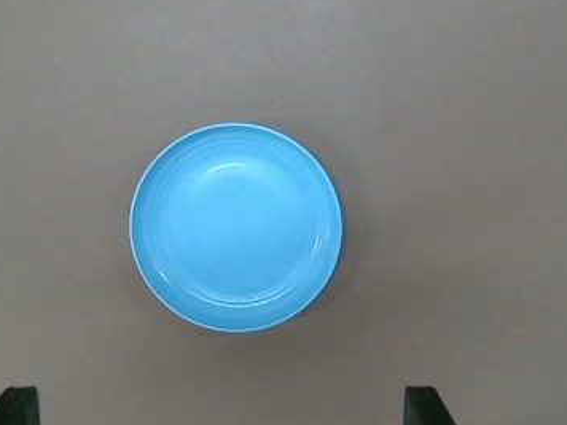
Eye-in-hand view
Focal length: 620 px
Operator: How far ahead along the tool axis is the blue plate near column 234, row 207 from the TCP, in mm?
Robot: Approx. 425 mm.
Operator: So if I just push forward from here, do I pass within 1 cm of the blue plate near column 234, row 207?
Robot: No
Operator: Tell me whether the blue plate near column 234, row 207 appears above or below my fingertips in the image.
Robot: Above.
